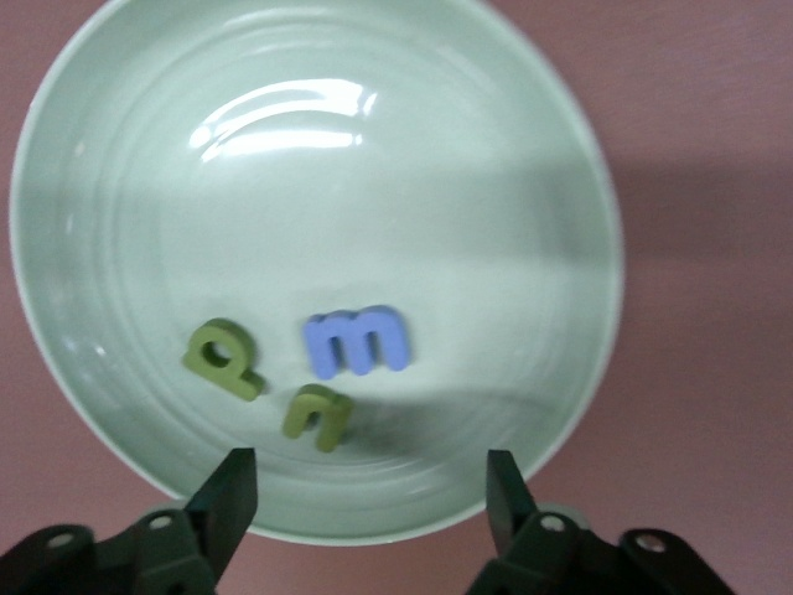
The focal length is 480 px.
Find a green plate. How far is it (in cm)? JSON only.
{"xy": [496, 163], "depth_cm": 15.6}
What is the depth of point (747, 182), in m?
0.158
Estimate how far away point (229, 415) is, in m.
0.198
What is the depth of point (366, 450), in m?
0.195
